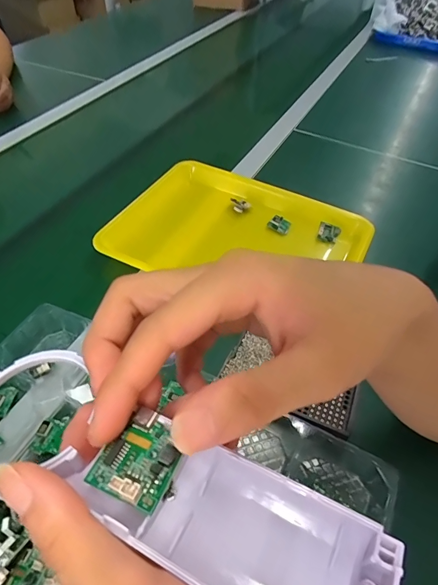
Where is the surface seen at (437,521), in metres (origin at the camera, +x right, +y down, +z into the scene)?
(0.205, 0.214, 0.350)

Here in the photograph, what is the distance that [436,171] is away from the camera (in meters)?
0.687

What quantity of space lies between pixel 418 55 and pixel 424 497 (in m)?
1.136

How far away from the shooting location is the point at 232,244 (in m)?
0.602

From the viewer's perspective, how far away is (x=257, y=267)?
0.483ft

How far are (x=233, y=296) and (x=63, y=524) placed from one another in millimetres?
92

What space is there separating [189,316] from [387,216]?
1.872ft

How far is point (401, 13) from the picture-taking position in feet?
3.372

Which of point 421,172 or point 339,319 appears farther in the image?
point 421,172

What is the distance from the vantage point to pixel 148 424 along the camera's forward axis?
0.490 feet

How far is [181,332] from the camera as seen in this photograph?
14.3 cm

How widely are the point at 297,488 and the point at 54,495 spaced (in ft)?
0.271

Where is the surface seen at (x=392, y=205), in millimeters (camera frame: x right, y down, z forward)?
(291, -146, 627)

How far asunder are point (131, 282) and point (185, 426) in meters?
0.069

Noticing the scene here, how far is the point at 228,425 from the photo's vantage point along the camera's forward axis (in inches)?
5.17

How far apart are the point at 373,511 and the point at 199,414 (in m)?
0.288

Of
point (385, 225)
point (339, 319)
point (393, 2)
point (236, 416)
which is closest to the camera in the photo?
point (236, 416)

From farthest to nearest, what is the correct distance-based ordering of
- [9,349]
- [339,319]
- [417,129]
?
[417,129]
[9,349]
[339,319]

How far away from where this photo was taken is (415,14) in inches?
40.92

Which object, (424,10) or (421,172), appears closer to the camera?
(421,172)

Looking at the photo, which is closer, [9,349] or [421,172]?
[9,349]

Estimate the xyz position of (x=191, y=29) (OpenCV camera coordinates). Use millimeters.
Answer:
(-95, -905, 1286)

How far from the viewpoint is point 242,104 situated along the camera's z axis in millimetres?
1359
